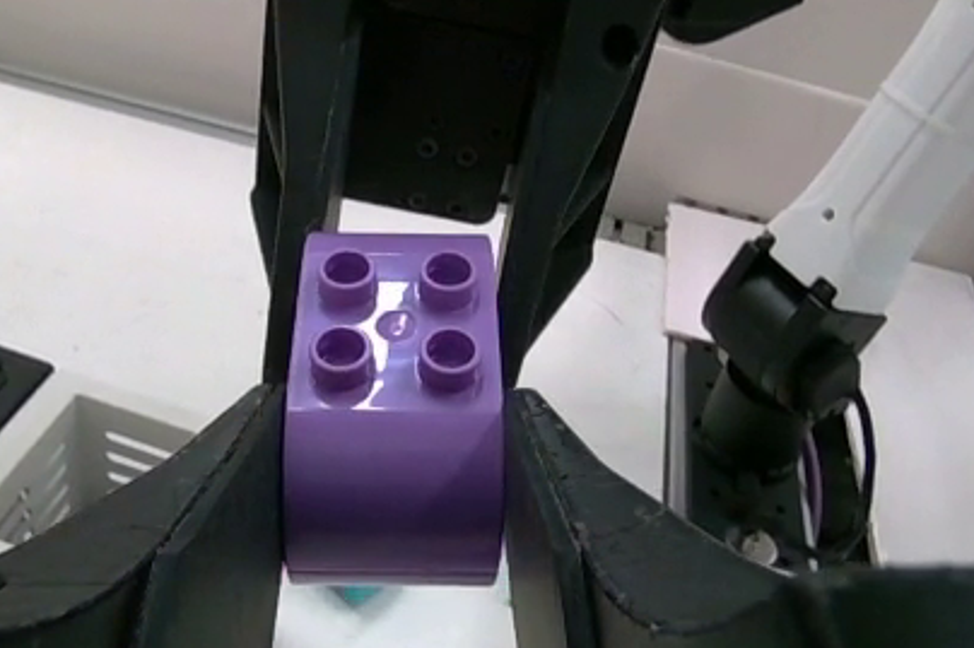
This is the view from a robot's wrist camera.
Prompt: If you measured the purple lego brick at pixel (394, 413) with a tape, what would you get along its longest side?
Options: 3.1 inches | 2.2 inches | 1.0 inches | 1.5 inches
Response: 2.2 inches

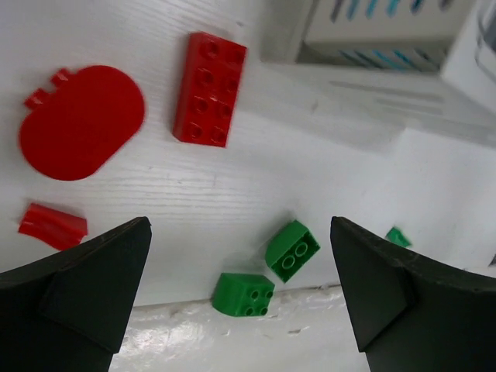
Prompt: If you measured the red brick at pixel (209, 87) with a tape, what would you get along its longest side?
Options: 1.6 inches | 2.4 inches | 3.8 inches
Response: 2.4 inches

